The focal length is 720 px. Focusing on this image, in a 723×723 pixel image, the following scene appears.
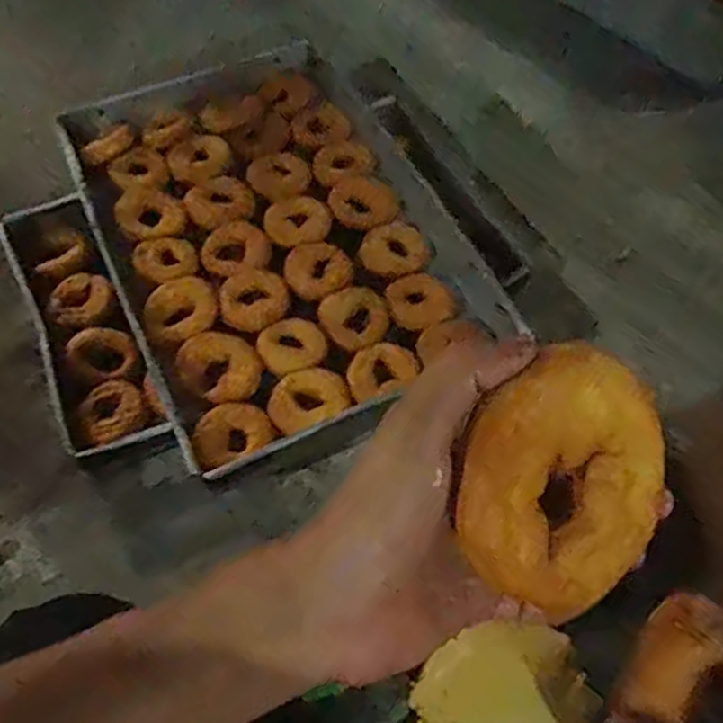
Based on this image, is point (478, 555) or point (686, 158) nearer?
point (478, 555)

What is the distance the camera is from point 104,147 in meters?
1.023

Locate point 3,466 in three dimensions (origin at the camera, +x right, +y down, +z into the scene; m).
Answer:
(-0.442, 0.129, 0.887)

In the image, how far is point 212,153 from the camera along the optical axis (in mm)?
1068

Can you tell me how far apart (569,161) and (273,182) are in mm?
434

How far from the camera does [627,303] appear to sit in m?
1.025

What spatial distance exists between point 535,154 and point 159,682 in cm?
98.3

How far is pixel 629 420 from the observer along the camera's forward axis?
11.12 inches

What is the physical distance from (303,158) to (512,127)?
32.1 cm

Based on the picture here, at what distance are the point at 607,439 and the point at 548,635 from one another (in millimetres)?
474

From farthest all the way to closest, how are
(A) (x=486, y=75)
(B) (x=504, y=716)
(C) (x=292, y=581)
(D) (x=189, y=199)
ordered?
(A) (x=486, y=75)
(D) (x=189, y=199)
(B) (x=504, y=716)
(C) (x=292, y=581)

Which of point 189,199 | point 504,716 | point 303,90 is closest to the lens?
point 504,716

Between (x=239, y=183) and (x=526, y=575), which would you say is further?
(x=239, y=183)

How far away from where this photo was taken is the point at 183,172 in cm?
105.6

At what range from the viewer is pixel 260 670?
0.250 meters

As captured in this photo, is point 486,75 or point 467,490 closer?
point 467,490

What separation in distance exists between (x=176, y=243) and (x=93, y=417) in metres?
0.250

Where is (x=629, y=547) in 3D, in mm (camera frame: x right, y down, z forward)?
(106, 74, 286)

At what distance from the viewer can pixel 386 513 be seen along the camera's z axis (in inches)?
9.53

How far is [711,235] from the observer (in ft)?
3.238

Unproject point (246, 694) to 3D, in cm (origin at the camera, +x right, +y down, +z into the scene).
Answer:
(-4.1, 12.0, 25.8)

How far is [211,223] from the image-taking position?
0.983 meters

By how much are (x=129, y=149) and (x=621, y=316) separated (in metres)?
0.746
